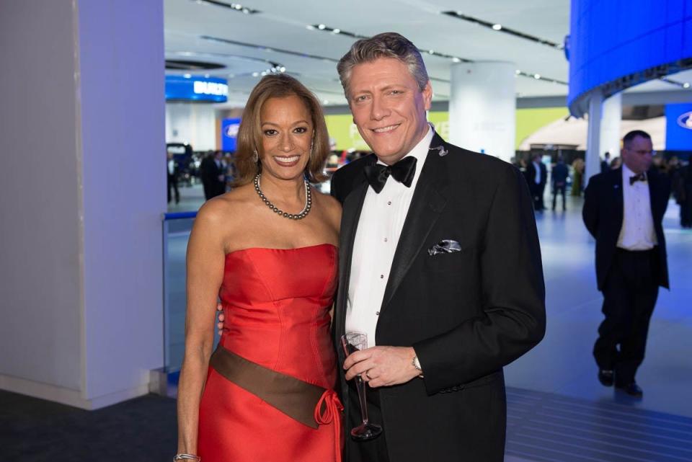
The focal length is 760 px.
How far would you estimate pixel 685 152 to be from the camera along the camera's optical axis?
30.7m

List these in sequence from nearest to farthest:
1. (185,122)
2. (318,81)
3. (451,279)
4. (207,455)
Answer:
(451,279) → (207,455) → (318,81) → (185,122)

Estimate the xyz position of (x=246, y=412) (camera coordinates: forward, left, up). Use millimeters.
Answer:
(2180, 286, -521)

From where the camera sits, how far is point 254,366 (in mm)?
2189

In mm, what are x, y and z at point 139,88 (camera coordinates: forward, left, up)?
(4758, 1292, 893)

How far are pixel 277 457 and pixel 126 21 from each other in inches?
133

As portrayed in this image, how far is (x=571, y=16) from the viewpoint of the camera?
14.5 metres

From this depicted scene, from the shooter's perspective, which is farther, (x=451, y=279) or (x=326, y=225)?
(x=326, y=225)

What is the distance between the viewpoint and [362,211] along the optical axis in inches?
80.0

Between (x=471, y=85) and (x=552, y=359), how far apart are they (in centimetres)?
1999

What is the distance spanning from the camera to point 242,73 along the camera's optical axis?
1133 inches

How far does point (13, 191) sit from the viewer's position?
4.90m

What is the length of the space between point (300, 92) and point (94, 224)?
2662mm

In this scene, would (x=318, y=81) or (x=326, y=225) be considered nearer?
(x=326, y=225)

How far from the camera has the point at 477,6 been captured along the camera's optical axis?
51.2ft

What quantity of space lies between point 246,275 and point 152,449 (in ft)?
7.43

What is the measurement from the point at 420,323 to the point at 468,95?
2408 centimetres

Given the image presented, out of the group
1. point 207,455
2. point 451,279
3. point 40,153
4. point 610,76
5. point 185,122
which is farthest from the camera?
point 185,122

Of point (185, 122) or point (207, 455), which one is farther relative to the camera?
point (185, 122)

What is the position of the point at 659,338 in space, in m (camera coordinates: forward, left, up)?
(6.81, -2.81, -0.96)

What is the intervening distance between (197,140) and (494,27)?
965 inches

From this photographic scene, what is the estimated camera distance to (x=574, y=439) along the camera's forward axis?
4238 millimetres

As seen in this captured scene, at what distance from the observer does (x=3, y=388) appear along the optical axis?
5.04 meters
